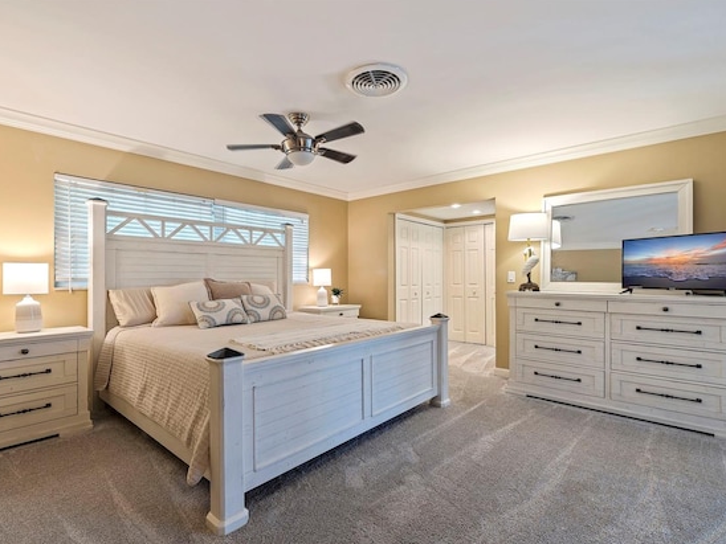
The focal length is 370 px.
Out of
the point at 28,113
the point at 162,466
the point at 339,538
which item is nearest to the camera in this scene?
the point at 339,538

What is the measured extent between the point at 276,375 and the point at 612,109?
307 centimetres

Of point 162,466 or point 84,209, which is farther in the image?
point 84,209

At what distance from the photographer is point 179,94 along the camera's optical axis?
259 centimetres

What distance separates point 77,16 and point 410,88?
1812mm

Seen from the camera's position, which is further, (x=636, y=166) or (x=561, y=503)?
(x=636, y=166)

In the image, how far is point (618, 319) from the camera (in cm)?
303

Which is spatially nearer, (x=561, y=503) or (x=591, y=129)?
(x=561, y=503)

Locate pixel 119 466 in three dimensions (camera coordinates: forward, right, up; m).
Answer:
(2.27, -1.48, -1.19)

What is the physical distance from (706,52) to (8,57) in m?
3.99

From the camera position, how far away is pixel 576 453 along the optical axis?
93.9 inches

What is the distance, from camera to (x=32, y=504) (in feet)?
6.24

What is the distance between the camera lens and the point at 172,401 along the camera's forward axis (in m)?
2.14

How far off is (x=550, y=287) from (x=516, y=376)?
1002 millimetres

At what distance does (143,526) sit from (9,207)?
2.67m

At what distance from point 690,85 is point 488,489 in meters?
2.90

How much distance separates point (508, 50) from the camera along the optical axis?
2.05 meters

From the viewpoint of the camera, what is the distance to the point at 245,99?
2661 mm

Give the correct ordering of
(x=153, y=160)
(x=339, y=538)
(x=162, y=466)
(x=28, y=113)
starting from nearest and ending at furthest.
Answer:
(x=339, y=538)
(x=162, y=466)
(x=28, y=113)
(x=153, y=160)

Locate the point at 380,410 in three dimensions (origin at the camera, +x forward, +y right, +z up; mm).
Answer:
(2678, 134, -1018)

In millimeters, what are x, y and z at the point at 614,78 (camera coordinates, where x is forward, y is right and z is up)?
(2349, 1617, 1242)

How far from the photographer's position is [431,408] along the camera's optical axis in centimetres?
319

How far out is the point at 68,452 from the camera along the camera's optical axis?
247cm
